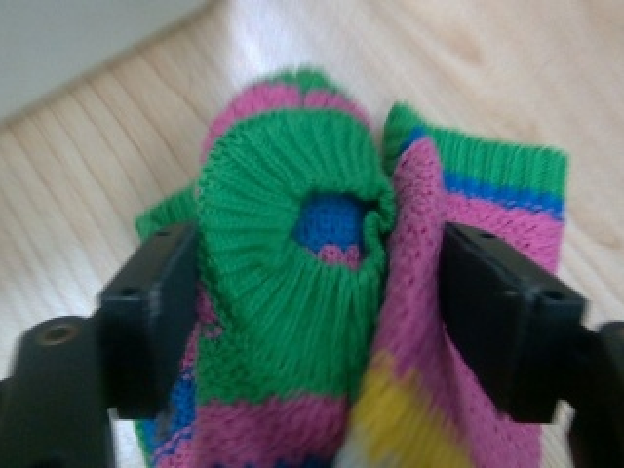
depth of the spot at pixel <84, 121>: 129 mm
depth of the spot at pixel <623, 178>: 169 mm
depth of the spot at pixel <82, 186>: 126 mm
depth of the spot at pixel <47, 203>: 123 mm
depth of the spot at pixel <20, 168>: 123 mm
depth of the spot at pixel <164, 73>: 136 mm
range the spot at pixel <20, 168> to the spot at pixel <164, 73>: 54 mm
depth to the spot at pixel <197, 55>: 139 mm
